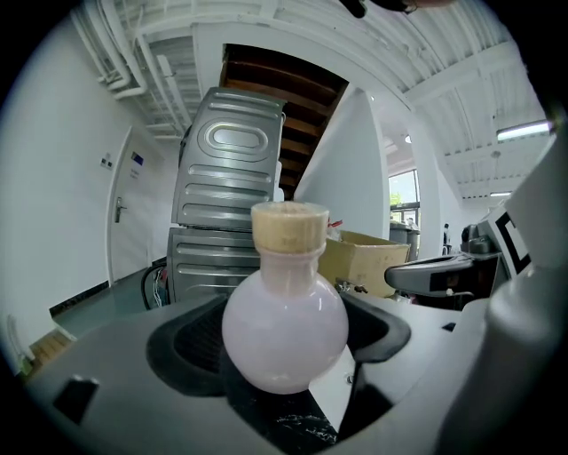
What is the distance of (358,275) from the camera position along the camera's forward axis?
19.06 inches

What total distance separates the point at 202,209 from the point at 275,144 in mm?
489

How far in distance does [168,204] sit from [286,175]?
2.377m

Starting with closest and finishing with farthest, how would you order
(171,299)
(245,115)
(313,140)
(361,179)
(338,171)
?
(171,299), (245,115), (361,179), (338,171), (313,140)

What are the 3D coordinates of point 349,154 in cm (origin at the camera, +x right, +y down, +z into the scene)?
(67.0, -76.9, 119.8)

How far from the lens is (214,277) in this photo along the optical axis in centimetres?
55.9

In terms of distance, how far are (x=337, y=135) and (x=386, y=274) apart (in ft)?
5.832

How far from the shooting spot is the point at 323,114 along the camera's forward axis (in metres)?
1.226

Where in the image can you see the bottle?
[285,324]

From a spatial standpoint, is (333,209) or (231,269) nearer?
(231,269)

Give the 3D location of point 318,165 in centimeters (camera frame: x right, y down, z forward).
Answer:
(48.7, -90.3, 178.4)

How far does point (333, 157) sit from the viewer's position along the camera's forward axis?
4.786 ft

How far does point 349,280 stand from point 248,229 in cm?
47.8

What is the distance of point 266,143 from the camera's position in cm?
62.3

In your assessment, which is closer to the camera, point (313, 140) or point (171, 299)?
point (171, 299)

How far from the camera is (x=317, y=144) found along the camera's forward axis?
5.055 feet

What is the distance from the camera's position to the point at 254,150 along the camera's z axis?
604mm

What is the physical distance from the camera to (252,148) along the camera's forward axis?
0.600m
